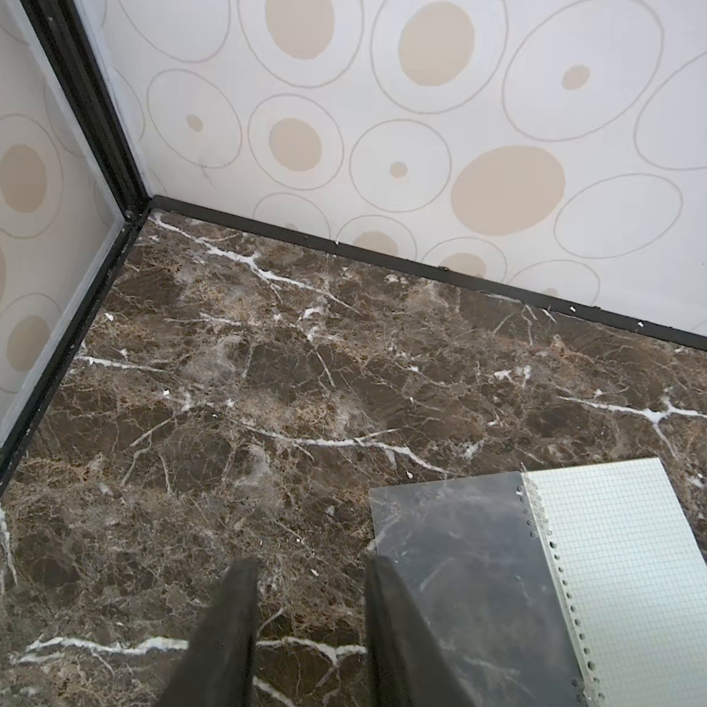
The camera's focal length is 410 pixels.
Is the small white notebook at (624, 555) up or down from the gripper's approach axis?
Down.
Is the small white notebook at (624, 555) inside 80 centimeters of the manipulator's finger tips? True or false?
True.
